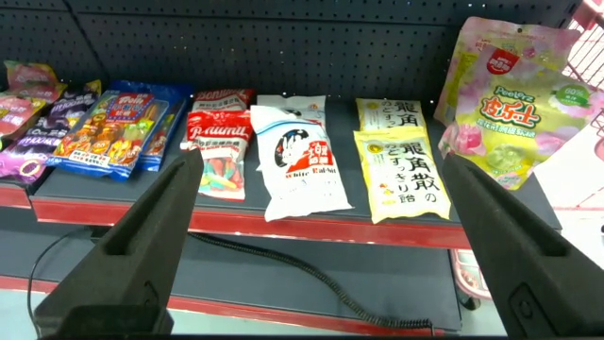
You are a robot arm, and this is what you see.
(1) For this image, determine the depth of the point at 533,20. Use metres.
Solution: 0.510 m
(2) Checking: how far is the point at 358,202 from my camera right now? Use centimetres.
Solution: 50.1 cm
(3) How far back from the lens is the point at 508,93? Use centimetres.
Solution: 44.5 cm
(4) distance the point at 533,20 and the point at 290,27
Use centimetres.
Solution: 40.3 cm
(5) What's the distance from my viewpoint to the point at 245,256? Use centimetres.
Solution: 85.6 cm
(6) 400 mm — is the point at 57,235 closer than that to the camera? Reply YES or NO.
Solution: NO
